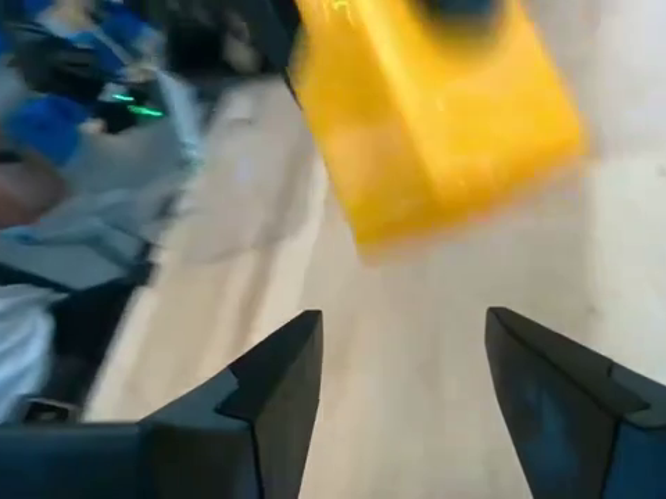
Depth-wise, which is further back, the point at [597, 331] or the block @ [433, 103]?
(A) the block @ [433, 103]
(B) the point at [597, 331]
B
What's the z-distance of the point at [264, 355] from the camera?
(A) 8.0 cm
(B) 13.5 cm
A
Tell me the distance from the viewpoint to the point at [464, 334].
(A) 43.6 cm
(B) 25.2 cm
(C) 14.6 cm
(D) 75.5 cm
B
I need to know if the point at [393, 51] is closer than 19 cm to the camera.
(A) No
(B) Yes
B
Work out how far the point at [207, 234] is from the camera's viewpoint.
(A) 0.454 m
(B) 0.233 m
A
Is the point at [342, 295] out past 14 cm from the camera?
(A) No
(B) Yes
B
